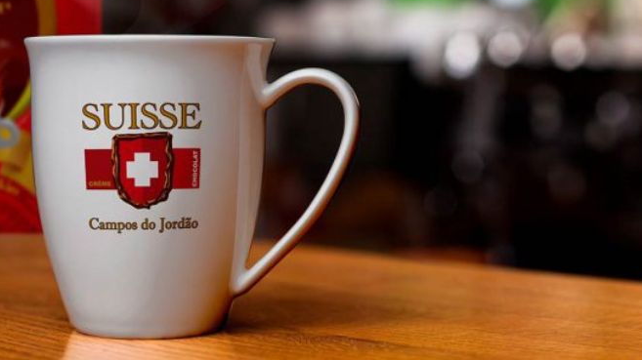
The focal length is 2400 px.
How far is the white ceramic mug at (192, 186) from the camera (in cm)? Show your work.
Endpoints: (31, 142), (357, 140)
True size ≈ 11.3 cm
Size in the image = sqrt((357 - 31)^2 + (142 - 140)^2) = 326 px
Depth = focal length * true size / size in the image = 2400 * 11.3 / 326 = 83.2 cm
